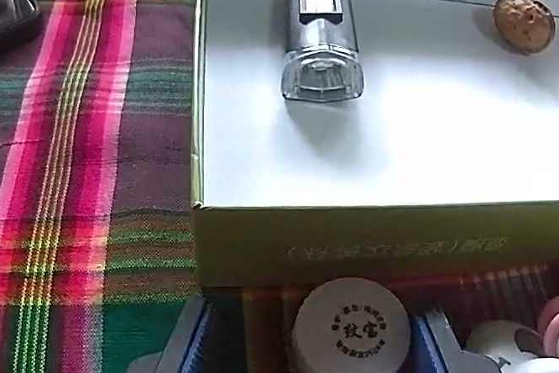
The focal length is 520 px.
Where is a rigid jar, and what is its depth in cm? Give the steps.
Position in the image: (351, 349)
Endpoints: (294, 356), (408, 318)
Apparent size = sqrt((408 - 294)**2 + (356 - 318)**2) = 120 px
Physical size ~ 2.8 cm
Distance = focal length * physical size / apparent size = 520 * 2.8 / 120 = 12.1 cm
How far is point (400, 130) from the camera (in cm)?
17.7
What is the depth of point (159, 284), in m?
0.131
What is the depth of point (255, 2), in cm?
21.1
